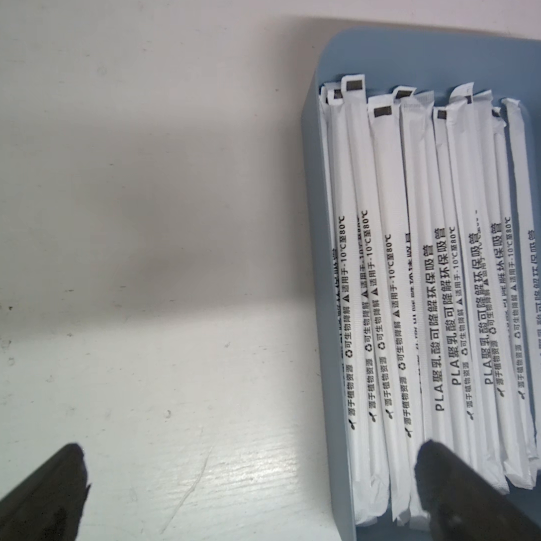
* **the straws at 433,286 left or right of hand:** Right
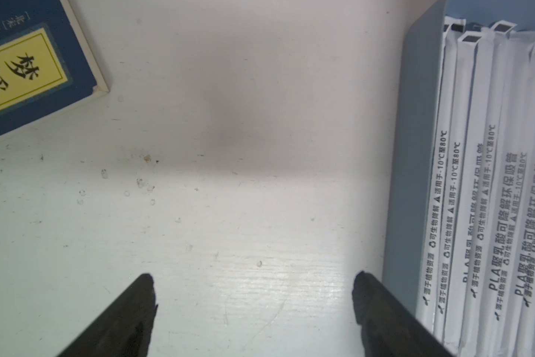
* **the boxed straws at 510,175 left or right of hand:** Right
